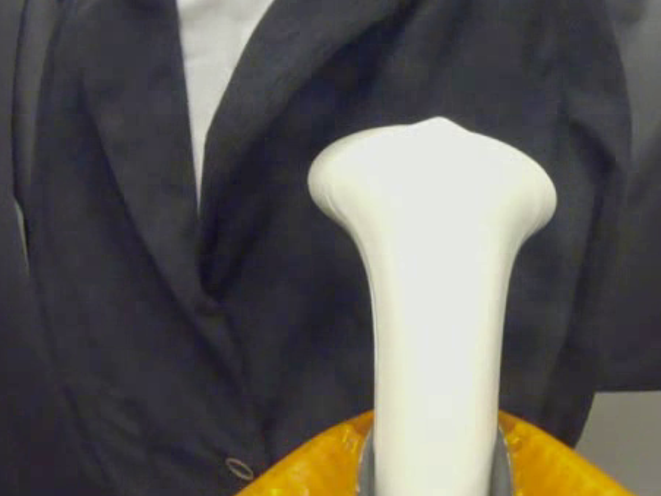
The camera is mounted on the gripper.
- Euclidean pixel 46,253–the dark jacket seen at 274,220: 18.7 centimetres
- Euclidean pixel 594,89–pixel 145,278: 28.8 centimetres
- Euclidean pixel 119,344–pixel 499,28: 31.6 centimetres
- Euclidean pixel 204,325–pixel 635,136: 65.5 centimetres
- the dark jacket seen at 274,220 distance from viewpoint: 25.4 centimetres
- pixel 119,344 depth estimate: 29.3 centimetres
